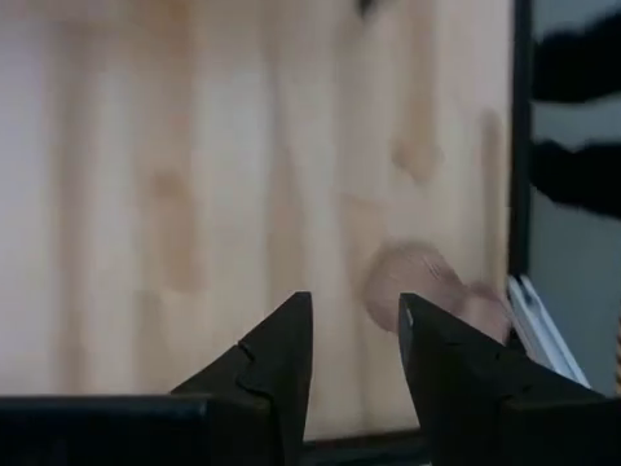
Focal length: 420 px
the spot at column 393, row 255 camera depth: 0.34 m
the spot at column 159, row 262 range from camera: 0.29 m
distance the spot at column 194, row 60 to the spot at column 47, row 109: 0.10 m
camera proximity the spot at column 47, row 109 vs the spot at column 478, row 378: The spot at column 478, row 378
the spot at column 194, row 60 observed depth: 0.30 m
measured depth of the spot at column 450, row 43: 0.34 m
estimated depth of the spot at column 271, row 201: 0.31 m
